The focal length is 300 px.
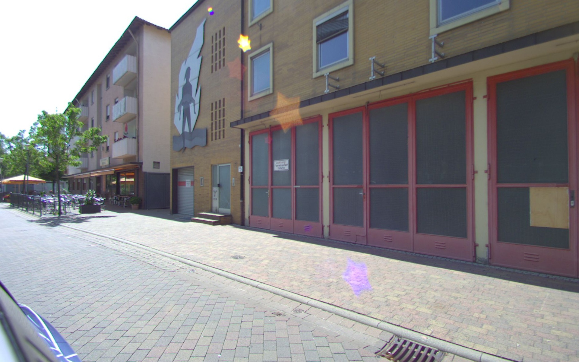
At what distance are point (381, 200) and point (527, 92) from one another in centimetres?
337

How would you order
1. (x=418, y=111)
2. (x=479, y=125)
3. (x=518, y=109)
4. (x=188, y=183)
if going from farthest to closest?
(x=188, y=183)
(x=418, y=111)
(x=479, y=125)
(x=518, y=109)

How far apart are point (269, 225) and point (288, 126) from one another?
10.8 ft

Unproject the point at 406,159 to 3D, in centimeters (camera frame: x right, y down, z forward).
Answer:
(274, -46, 681)

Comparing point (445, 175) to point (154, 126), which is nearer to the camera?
point (445, 175)

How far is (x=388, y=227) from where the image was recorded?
23.2 ft

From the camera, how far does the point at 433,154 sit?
20.7 ft

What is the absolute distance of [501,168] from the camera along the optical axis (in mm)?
5499

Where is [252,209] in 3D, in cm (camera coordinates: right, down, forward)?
(-120, 107, 1103)

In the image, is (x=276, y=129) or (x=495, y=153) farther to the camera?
(x=276, y=129)

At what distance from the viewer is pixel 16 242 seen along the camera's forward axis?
8192 mm

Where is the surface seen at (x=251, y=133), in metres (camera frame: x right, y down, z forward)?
(-1.21, -1.67, 11.02)

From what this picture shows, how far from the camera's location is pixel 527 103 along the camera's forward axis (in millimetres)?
5191

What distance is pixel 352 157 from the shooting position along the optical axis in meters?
7.82

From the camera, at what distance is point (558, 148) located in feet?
16.0

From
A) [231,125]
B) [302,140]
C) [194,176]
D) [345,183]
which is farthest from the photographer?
[194,176]

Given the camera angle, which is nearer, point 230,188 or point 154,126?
point 230,188

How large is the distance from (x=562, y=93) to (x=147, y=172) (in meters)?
21.0

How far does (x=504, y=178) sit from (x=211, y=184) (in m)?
10.7

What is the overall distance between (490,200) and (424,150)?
61.7 inches

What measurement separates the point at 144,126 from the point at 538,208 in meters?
21.1

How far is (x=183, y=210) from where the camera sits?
52.8 ft

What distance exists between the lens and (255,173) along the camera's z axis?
1101cm
